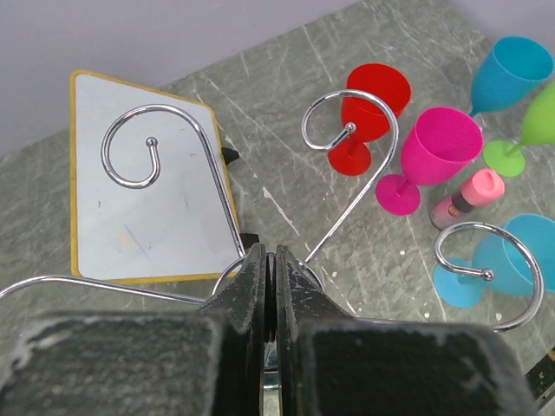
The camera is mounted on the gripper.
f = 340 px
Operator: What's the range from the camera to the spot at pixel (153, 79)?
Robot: around 23.5 inches
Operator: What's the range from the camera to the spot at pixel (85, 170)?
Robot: around 15.5 inches
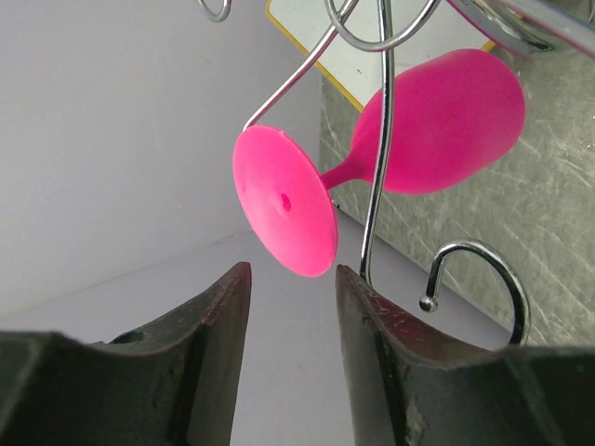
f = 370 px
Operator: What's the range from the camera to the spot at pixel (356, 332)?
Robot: around 3.7 inches
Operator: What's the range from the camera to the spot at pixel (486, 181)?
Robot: around 17.4 inches
